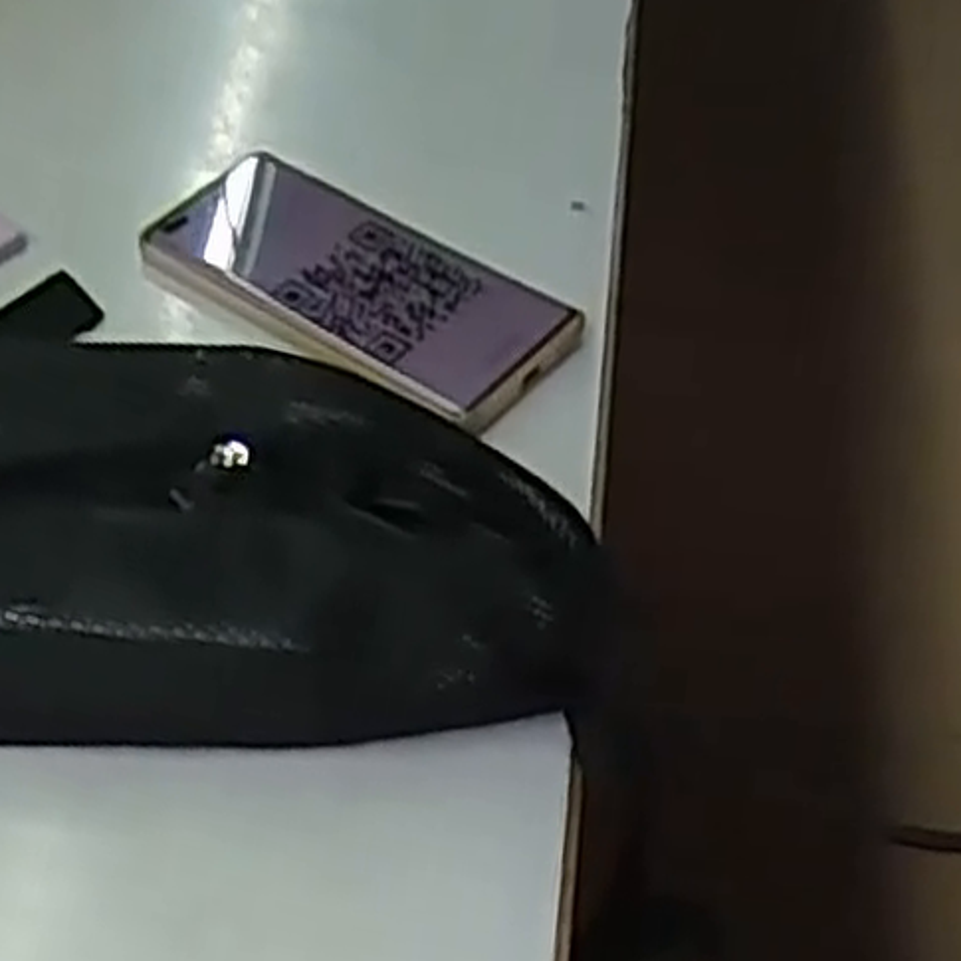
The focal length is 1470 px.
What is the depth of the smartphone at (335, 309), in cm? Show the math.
Edge pixels: (181, 203), (538, 382)
True span parallel to the image plane ≈ 15.3 cm
Span in the image = √((538 − 181)² + (382 − 203)²) = 399 px
Distance from the camera = focal length × true span / span in the image = 1470 × 15.3 / 399 = 56.4 cm
